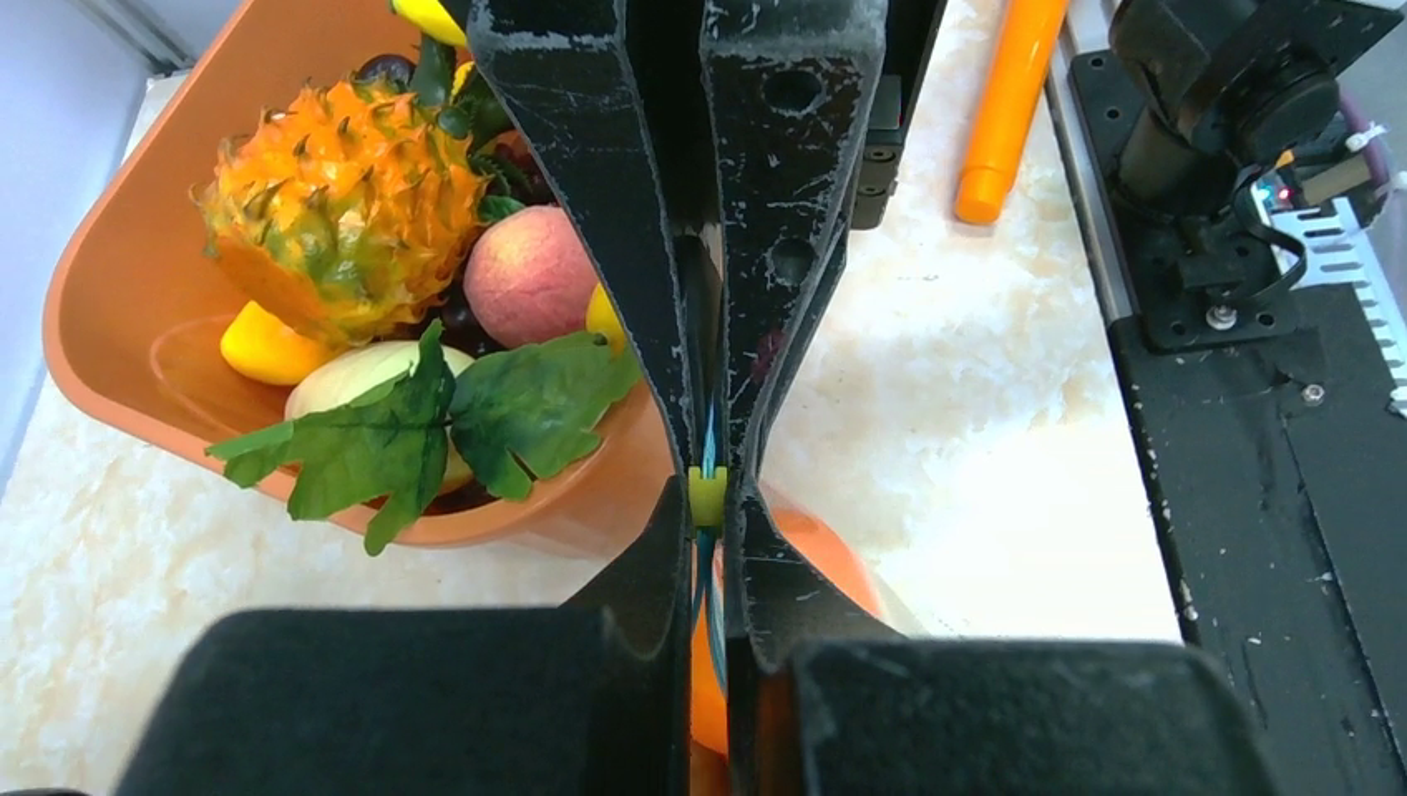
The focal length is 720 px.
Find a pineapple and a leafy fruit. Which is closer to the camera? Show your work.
Pineapple: at (339, 199), depth ~ 26.6 cm
Leafy fruit: at (535, 393), depth ~ 23.9 cm
Comparison: 23.9 < 26.6
Answer: leafy fruit
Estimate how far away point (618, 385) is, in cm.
23.1
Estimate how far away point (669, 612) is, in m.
0.079
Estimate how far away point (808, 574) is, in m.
0.092
